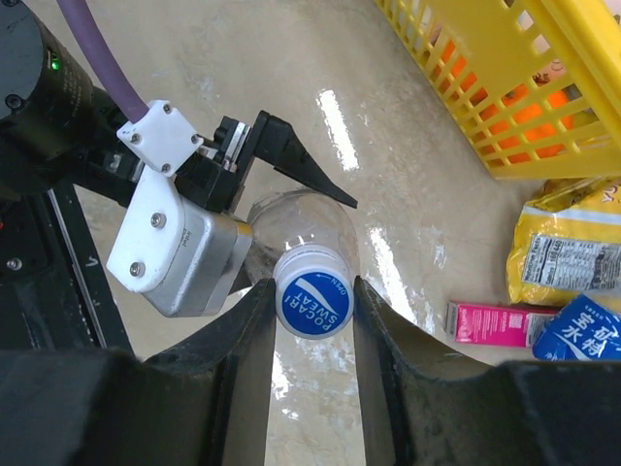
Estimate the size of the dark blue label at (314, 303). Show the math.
Actual size ~ 2.4 cm
Opposite edges: (281, 303), (348, 303)
Apparent size = 348 - 281 = 67 px
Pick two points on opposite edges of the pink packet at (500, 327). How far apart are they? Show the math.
Actual size ~ 3.7 cm
Opposite edges: (500, 345), (502, 306)
Apparent size = sqrt((502 - 500)**2 + (345 - 306)**2) = 39 px
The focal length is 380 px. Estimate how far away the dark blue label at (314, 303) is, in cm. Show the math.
Depth = focal length * actual size / apparent size = 380 * 2.4 / 67 = 13.6 cm
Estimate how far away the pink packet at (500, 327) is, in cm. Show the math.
Depth = focal length * actual size / apparent size = 380 * 3.7 / 39 = 36.1 cm
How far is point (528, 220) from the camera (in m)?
0.36
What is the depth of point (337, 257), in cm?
14.8
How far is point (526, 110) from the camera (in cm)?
25.6
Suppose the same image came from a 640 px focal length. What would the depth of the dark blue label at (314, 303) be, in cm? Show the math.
Depth = focal length * actual size / apparent size = 640 * 2.4 / 67 = 22.9 cm
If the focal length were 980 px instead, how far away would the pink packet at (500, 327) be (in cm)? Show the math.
Depth = focal length * actual size / apparent size = 980 * 3.7 / 39 = 93.0 cm
